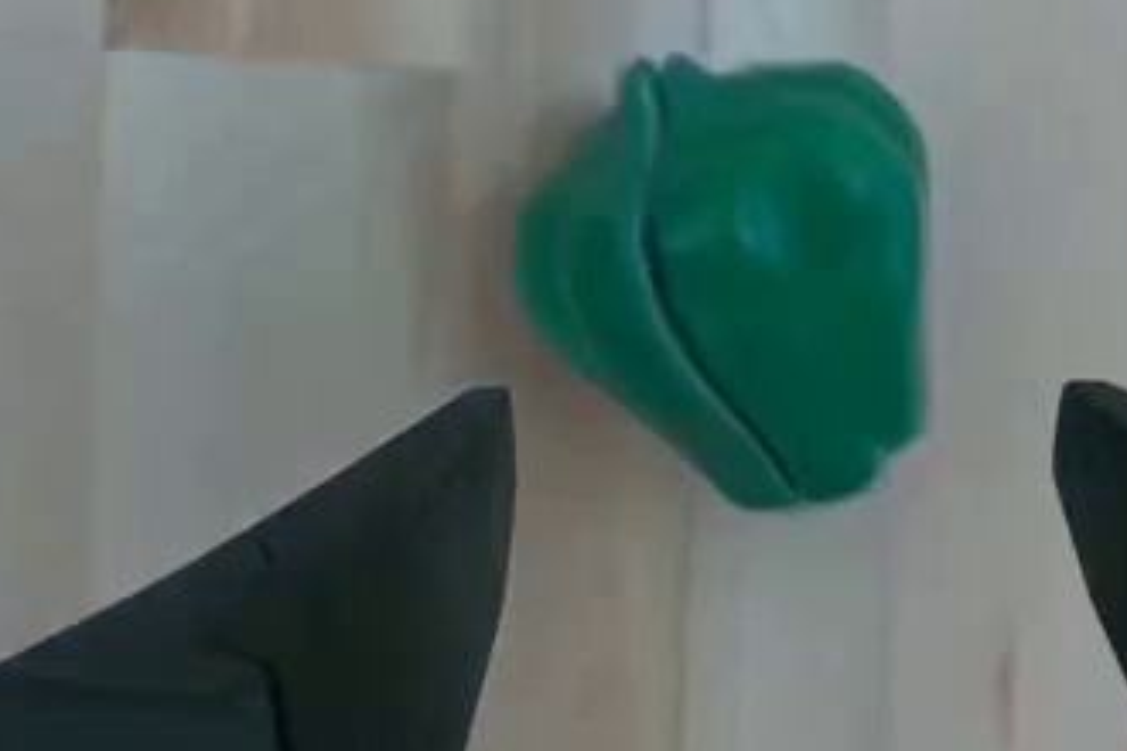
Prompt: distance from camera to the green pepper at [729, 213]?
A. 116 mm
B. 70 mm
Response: A

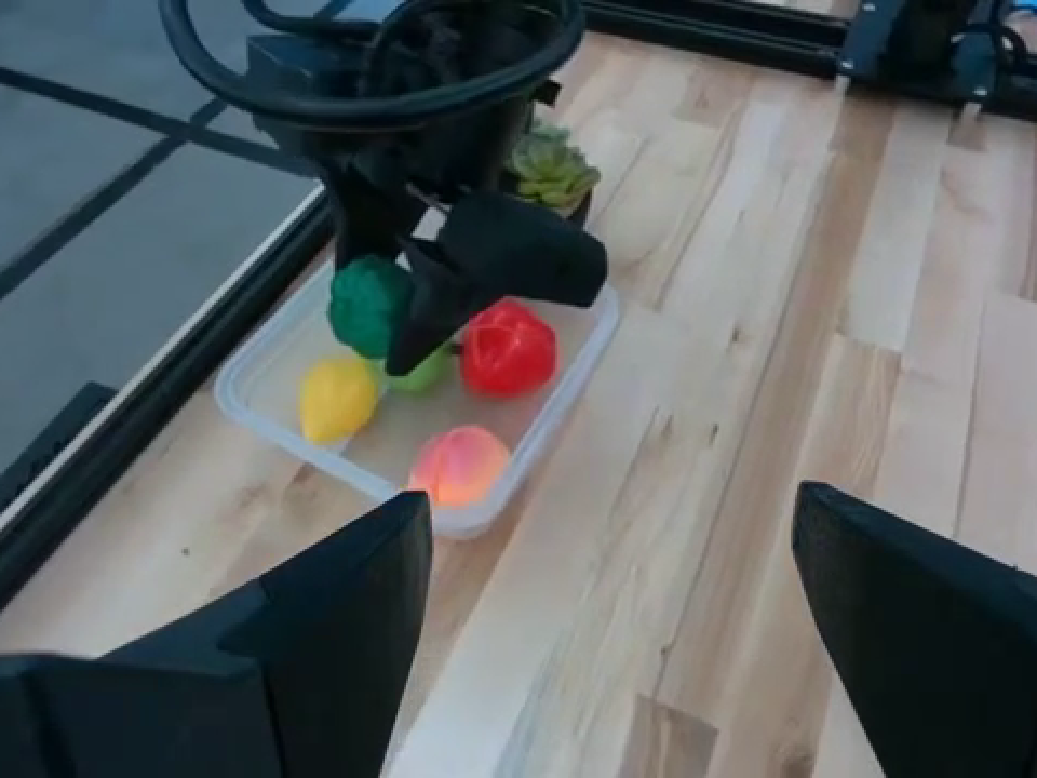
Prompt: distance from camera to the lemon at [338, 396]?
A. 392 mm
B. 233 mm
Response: A

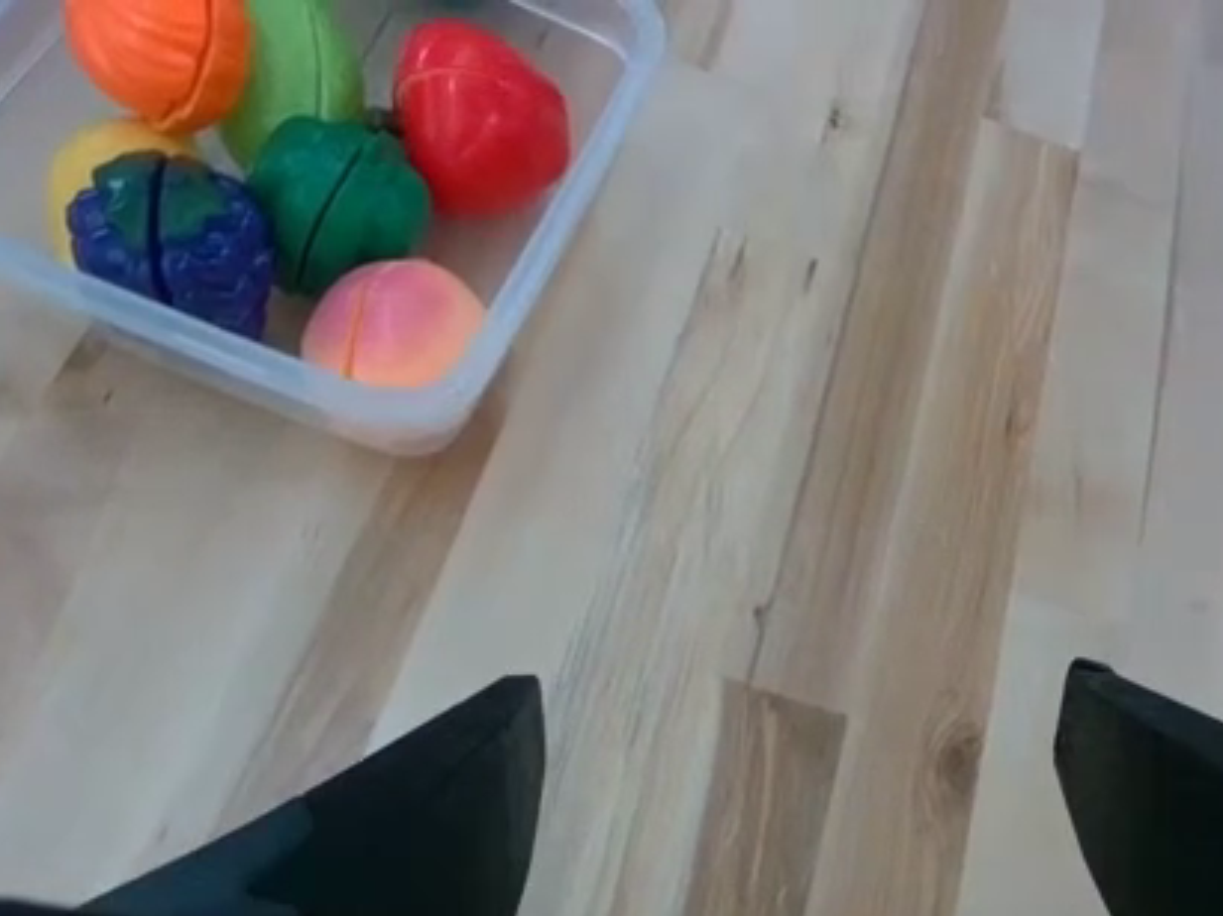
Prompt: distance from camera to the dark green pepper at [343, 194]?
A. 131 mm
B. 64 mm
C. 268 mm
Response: C

